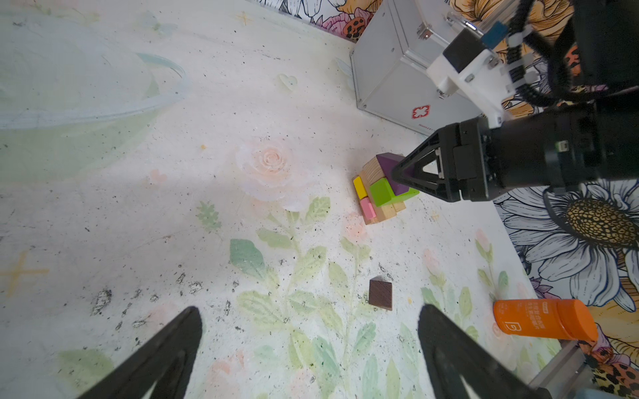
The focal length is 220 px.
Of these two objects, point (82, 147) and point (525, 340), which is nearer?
point (82, 147)

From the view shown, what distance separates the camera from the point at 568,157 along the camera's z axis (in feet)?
0.53

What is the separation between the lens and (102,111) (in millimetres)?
241

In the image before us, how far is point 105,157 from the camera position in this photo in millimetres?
227

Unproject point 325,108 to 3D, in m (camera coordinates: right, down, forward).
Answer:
(0.025, -0.140, 0.407)

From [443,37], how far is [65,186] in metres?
0.49

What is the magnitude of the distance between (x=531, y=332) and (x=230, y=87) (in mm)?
590

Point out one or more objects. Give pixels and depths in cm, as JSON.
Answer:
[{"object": "tower", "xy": [379, 191], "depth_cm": 30.1}]

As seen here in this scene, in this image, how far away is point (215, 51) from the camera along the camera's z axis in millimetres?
343

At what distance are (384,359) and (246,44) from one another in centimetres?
48.3

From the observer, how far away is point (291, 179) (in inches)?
12.47

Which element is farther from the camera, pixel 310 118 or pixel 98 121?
pixel 310 118

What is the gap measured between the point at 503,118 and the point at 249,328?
305 millimetres

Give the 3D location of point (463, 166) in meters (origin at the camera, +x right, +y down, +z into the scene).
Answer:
(0.132, -0.021, 0.196)

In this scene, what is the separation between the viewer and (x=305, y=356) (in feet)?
0.79

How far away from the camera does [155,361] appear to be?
2.66 inches

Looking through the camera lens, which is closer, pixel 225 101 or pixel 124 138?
pixel 124 138

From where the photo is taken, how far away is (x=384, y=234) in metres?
0.35
